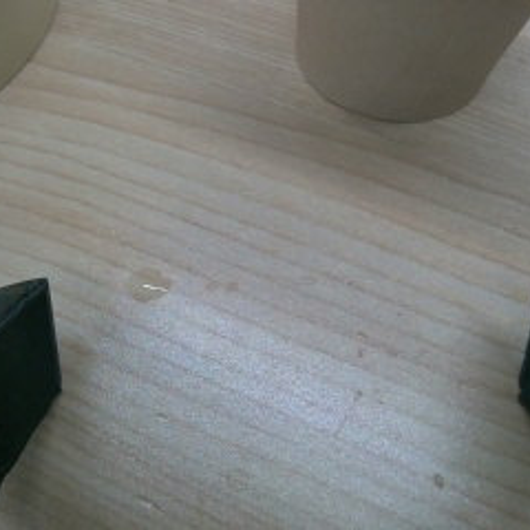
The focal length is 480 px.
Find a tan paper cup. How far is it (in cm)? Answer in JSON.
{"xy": [398, 56], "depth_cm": 10.8}
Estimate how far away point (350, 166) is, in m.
0.12
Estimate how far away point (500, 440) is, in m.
0.09
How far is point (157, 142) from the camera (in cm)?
12.6
